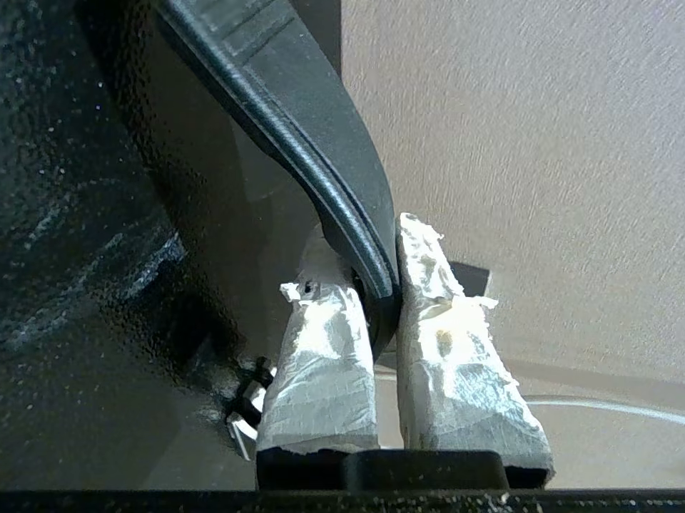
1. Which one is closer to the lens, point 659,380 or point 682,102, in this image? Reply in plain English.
It looks like point 682,102 is nearer.
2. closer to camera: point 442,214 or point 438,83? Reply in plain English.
Point 438,83 is in front.
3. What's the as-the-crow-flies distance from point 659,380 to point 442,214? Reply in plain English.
Roughly 22.3 cm.
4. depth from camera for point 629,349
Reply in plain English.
It's roughly 35.5 cm from the lens.
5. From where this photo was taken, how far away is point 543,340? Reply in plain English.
The camera is 38.5 cm from point 543,340.
